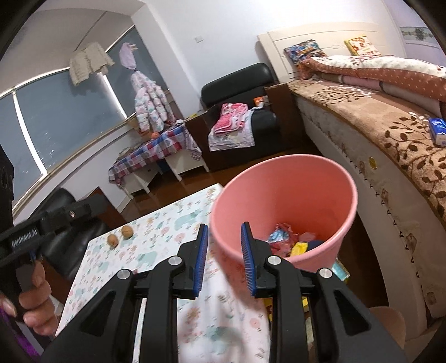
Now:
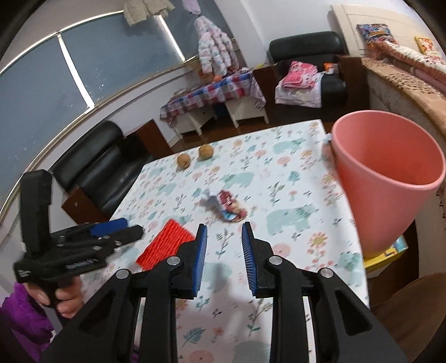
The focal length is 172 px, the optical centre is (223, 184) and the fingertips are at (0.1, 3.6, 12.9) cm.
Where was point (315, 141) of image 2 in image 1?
[207, 213]
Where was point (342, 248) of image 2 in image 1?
[209, 322]
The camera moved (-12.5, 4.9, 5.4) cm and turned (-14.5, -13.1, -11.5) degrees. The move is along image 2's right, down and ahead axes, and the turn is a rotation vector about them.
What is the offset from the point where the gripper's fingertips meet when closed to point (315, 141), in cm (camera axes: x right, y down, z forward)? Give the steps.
Match in image 1: (207, 213)
Lens distortion: too large to triangulate
Depth by eye ~ 27.4 cm
Right of the camera ~ 16.7 cm
Down from the camera ~ -7.7 cm
From the fingertips = (right, down, depth) - fingertips = (16.7, -7.7, 27.4) - (0.1, 3.6, 12.9) = (16.6, -11.3, 14.5) cm
If I closed now, would that point be between the fingertips? no
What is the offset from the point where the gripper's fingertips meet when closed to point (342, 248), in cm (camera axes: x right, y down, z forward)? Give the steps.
Match in image 1: (209, 322)
Lens distortion: too large to triangulate
Depth by eye ~ 13.4 cm
Right of the camera ~ 11.9 cm
Down from the camera ~ 6.5 cm
From the fingertips = (right, down, depth) - fingertips = (11.9, 6.5, 13.4) - (0.1, 3.6, 12.9) = (11.8, 2.9, 0.5) cm
If I closed now, would that point be between the fingertips? no
